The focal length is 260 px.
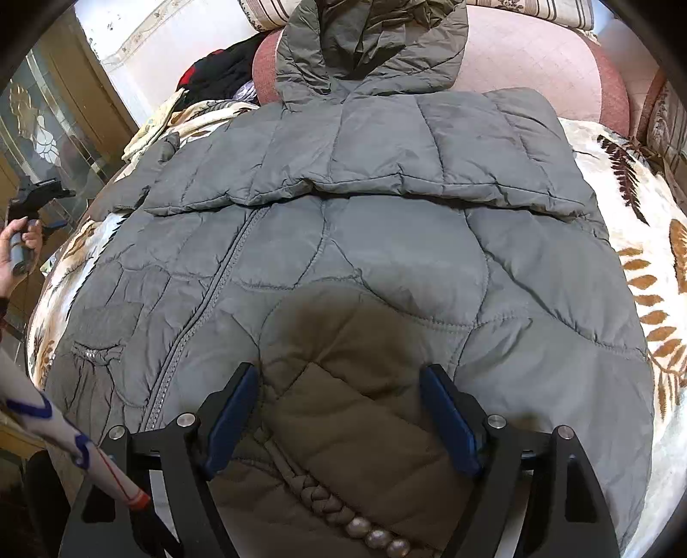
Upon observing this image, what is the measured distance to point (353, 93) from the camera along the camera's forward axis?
10.84 inches

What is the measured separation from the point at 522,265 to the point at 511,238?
18mm

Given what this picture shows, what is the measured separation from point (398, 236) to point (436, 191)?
1.53 inches

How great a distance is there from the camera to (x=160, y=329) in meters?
0.142

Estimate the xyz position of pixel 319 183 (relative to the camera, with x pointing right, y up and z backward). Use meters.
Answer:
(-0.013, 0.073, -0.159)

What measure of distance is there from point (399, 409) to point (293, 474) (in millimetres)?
51

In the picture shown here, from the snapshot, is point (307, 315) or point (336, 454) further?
point (307, 315)

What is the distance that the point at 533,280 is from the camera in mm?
103

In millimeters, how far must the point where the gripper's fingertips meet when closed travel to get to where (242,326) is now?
56

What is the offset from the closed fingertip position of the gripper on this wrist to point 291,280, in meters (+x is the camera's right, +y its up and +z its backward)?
(-0.027, 0.045, -0.011)

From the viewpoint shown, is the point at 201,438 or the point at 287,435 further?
the point at 287,435

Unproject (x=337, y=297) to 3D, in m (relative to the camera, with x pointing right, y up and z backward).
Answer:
(-0.001, 0.000, -0.128)

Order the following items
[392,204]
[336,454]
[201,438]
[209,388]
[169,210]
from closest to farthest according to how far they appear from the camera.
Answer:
[201,438]
[336,454]
[209,388]
[392,204]
[169,210]

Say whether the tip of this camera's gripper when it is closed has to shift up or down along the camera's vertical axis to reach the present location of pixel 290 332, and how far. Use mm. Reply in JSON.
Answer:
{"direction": "up", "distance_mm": 19}

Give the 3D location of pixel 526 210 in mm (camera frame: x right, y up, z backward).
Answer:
(114, 52, -125)

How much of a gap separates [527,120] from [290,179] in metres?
0.199

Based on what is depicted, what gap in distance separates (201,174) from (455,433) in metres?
0.253

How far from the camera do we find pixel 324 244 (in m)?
0.149

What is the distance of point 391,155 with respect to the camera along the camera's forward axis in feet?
0.455

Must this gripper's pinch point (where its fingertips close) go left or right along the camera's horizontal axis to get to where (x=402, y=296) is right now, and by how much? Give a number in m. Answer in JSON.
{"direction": "right", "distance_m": 0.028}

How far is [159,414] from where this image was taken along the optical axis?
10.8cm

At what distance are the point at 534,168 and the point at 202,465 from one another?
21.8 centimetres

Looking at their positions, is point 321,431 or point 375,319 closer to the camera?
point 321,431

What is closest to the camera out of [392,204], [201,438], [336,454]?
[201,438]

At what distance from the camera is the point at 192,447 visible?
60 mm

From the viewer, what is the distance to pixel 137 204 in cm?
27.3

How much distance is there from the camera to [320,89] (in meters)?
0.296
